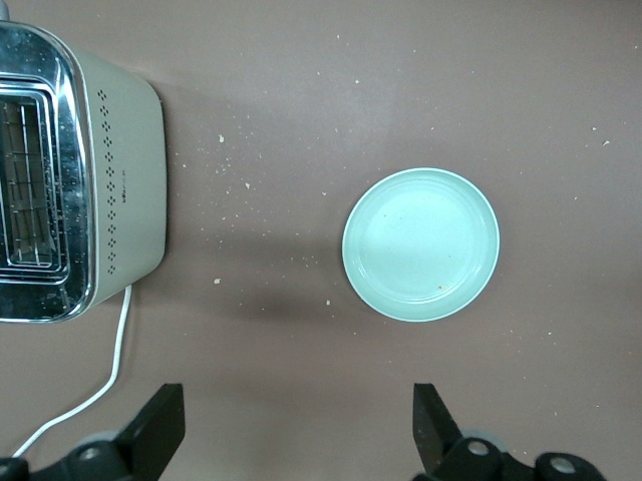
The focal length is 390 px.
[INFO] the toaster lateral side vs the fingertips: Left
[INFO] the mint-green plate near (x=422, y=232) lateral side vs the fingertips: Right
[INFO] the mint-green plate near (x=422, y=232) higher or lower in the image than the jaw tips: Higher
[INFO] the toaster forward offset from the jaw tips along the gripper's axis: 162 mm
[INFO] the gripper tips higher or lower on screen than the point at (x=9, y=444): Higher
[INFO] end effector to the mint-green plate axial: 349 mm
